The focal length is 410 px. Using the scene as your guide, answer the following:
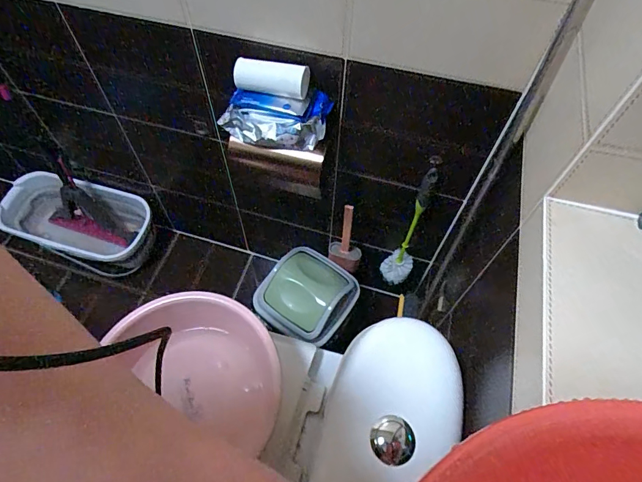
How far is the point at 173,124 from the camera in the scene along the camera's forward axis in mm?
1087

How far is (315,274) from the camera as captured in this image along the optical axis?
43.05 inches

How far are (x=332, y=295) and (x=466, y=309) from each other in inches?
16.34

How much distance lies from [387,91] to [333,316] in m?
0.562

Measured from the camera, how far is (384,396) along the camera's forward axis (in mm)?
608

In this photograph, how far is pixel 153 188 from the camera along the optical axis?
141.5 centimetres

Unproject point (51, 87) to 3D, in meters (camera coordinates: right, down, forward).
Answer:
(-0.760, -0.432, 1.105)

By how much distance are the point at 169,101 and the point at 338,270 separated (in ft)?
2.059

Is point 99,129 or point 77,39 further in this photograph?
point 99,129

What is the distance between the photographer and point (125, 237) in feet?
5.010

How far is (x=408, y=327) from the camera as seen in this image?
61.6cm

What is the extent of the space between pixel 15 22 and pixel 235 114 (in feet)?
2.287

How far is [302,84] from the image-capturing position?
747 mm

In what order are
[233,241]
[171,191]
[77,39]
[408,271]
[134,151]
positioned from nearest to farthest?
[77,39], [408,271], [134,151], [171,191], [233,241]

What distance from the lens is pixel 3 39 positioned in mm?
1033

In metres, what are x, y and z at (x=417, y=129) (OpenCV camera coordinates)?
(0.202, -0.237, 0.863)

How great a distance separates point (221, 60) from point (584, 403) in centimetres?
87.3

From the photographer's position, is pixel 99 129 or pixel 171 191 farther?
pixel 171 191

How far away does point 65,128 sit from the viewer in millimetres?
1246

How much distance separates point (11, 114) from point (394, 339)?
4.520 ft

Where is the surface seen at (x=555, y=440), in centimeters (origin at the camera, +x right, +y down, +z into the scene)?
(13.6, 11.6, 24.8)

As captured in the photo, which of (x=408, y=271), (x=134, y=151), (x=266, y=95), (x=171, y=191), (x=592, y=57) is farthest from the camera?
(x=171, y=191)

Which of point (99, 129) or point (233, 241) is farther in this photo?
point (233, 241)
